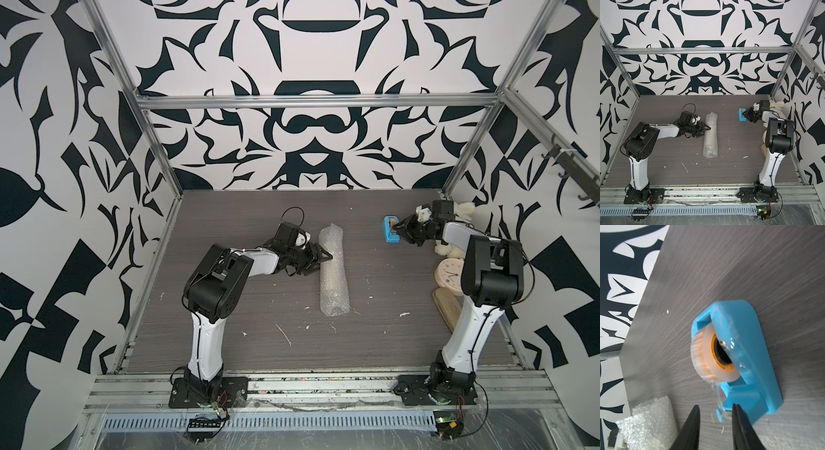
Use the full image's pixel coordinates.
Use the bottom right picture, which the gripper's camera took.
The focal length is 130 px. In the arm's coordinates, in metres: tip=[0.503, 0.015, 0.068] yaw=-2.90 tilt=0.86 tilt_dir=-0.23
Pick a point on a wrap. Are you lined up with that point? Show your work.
Wrap: at (651, 422)
Where the gripper would land if lowered straight down: (740, 397)
Offset right in the image: about -0.177 m
Offset up in the image: about -0.108 m
Image right, in the arm's axes = (cos(yaw), sin(yaw)) = (cos(-2.90), sin(-2.90)) = (-0.971, -0.239)
Image up, in the arm's axes = (-sin(yaw), cos(yaw)) = (0.239, -0.971)
Move = offset right * image right + offset up * image up = -0.177 * (-0.971, -0.239) + (-0.108) * (0.239, -0.971) = (0.146, 0.147) m
Goal = tip + move = (0.503, 0.015) + (0.146, 0.147) = (0.649, 0.162) m
Length of the move = sqrt(0.146^2 + 0.147^2) = 0.207 m
Lined up (within 0.02 m)? 0.207 >= 0.02, so no
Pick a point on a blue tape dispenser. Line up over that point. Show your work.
Blue tape dispenser: at (750, 351)
Where the gripper would land if lowered straight down: (740, 397)
Offset right in the image: about 0.009 m
Offset up in the image: about 0.039 m
Image right, in the arm's axes = (cos(yaw), sin(yaw)) = (cos(-2.90), sin(-2.90)) = (-0.971, -0.239)
Image up, in the arm's axes = (-sin(yaw), cos(yaw)) = (0.239, -0.971)
Move = offset right * image right + offset up * image up = 0.009 * (-0.971, -0.239) + 0.039 * (0.239, -0.971) = (0.001, -0.040) m
Goal = tip + move = (0.503, 0.015) + (0.001, -0.040) = (0.504, -0.025) m
Length of the move = sqrt(0.001^2 + (-0.040)^2) = 0.040 m
Already lined up (within 0.02 m)? 0.040 >= 0.02, so no
